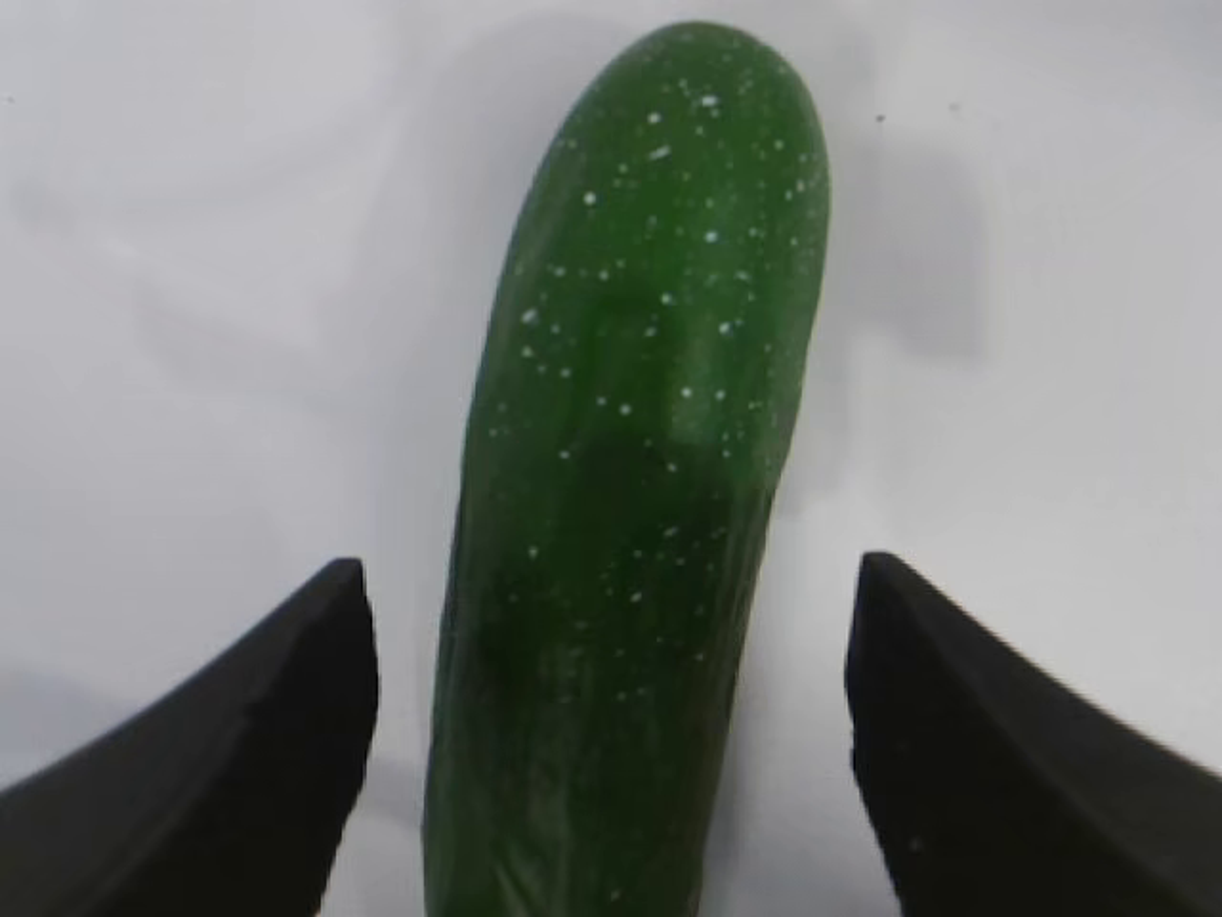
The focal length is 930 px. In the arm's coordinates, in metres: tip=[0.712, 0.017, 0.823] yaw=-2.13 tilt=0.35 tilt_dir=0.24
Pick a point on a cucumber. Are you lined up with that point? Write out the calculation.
Cucumber: pixel (631, 480)
Going straight down, the gripper lands at: (605, 620)
Error right in the image ≈ 0.003 m
Error up in the image ≈ 0.020 m
Image right, in the arm's axes = (cos(yaw), sin(yaw)) = (cos(-2.13), sin(-2.13)) = (-0.531, -0.848)
Image up, in the arm's axes = (-sin(yaw), cos(yaw)) = (0.848, -0.531)
Move = error right × image right + error up × image up = 0.003 × (-0.531, -0.848) + 0.020 × (0.848, -0.531) = (0.015, -0.013) m
Target = tip + move = (0.712, 0.017) + (0.015, -0.013) = (0.727, 0.004) m
Length of the move = √(0.015² + (-0.013)²) = 0.01985 m
Lined up (within 0.02 m)? 0.01985 < 0.02, so yes
